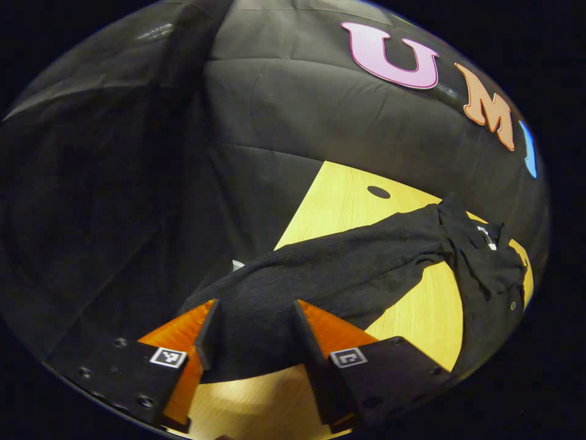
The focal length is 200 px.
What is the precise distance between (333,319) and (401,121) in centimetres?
56.4

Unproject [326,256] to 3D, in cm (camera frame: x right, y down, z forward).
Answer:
(3.4, 4.1, 18.9)

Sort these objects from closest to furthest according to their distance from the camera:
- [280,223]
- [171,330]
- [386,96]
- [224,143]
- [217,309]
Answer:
[171,330]
[217,309]
[386,96]
[224,143]
[280,223]

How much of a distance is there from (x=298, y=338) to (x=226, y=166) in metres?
0.60

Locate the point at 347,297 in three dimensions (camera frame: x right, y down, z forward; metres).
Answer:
(0.051, 0.076, 0.154)

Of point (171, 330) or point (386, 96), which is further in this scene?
point (386, 96)

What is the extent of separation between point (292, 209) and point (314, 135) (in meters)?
0.28

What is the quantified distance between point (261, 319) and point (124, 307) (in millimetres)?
376

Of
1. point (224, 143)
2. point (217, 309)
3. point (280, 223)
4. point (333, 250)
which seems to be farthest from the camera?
point (280, 223)

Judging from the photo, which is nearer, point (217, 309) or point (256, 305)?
point (217, 309)

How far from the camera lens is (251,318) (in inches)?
4.84

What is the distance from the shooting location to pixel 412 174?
48.9 cm

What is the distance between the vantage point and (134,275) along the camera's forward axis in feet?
0.97

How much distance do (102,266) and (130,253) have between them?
80 mm

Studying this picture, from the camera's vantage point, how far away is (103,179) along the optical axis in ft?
0.62

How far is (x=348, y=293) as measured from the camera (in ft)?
0.52

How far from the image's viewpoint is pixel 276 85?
1.360ft

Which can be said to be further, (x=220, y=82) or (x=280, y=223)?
(x=280, y=223)

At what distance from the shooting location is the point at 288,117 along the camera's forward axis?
1.531 ft

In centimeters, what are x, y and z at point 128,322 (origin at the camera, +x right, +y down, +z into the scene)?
(-35.1, 26.7, 25.4)

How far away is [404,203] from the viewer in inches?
14.00

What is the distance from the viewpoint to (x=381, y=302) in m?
0.15

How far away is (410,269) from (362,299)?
0.293 ft
